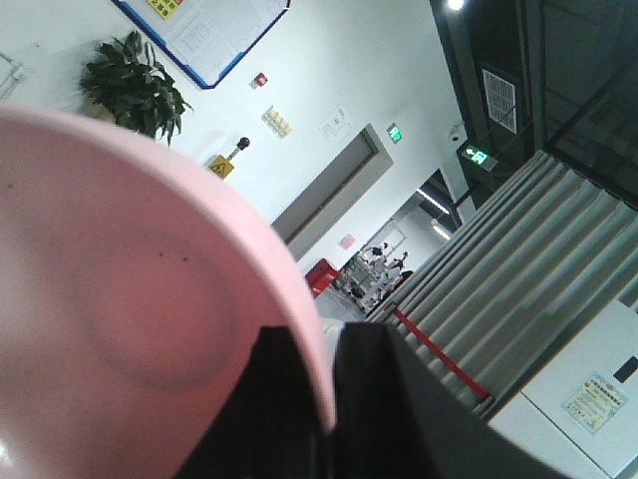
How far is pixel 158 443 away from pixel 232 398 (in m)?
0.083

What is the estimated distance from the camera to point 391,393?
3.58 inches

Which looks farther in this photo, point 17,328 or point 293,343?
point 17,328

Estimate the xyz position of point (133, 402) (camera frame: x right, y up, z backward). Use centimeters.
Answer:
(-5.8, -5.5, -15.6)

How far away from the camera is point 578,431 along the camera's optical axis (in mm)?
2497

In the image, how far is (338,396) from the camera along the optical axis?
91 mm

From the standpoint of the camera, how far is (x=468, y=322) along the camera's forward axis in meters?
3.612

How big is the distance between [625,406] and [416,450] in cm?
294.5

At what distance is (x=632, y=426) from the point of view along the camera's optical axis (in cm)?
240.5

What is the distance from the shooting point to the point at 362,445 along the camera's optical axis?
0.079 m

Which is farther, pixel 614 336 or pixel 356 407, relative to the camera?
pixel 614 336

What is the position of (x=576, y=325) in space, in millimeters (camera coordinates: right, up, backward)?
(1719, -645, -3268)

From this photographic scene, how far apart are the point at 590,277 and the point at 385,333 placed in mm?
3720

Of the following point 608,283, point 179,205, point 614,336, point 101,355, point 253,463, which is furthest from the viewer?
point 608,283

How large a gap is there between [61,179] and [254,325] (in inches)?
2.60

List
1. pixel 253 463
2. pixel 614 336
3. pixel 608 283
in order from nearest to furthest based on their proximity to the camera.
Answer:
1. pixel 253 463
2. pixel 614 336
3. pixel 608 283

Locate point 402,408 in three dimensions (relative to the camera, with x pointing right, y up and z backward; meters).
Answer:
(0.014, -0.030, -0.083)

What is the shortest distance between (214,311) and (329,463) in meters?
0.082

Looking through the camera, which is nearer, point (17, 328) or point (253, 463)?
point (253, 463)

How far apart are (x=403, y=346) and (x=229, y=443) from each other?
40 mm

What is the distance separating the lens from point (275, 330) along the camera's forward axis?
0.110 m

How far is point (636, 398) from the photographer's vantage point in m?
2.440

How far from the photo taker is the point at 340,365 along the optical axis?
99 millimetres
